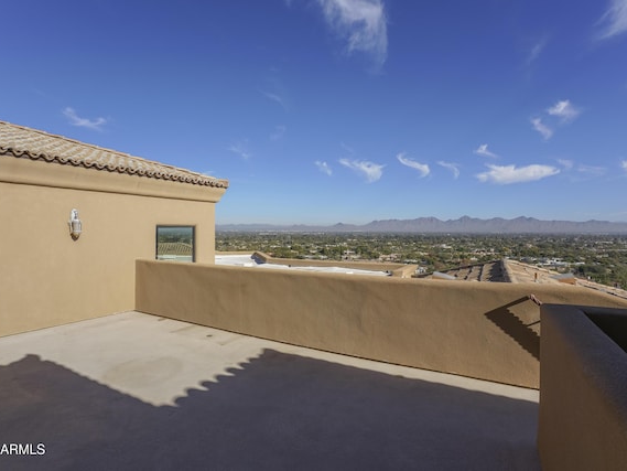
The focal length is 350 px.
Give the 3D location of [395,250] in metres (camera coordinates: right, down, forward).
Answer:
(15.12, 2.91, 65.48)

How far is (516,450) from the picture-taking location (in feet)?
12.0

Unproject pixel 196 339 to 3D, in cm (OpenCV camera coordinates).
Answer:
(-247, 220, 753)

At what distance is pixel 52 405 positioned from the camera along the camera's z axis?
4.70 m

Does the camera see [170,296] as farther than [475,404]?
Yes

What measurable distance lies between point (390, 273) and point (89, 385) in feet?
38.5

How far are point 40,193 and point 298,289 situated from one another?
20.8 ft

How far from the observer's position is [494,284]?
17.9 ft

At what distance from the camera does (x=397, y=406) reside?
4671mm

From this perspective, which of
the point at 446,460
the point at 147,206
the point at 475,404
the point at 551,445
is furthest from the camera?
the point at 147,206

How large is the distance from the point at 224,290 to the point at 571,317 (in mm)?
6665

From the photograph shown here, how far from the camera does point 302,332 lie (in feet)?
23.1

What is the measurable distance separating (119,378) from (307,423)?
126 inches

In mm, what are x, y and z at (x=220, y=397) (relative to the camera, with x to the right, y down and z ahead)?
(-1281, 2247, 4923)

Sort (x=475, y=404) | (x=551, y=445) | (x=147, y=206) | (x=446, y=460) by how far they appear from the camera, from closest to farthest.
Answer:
(x=551, y=445) < (x=446, y=460) < (x=475, y=404) < (x=147, y=206)

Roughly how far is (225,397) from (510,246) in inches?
3295

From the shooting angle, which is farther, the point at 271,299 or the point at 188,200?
the point at 188,200

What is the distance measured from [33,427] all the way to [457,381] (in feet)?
18.5

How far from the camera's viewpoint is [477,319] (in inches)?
216

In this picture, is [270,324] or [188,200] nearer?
[270,324]

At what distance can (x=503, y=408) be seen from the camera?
4.60 metres

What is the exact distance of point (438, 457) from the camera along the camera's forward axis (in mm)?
3606

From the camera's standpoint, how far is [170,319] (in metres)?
9.14
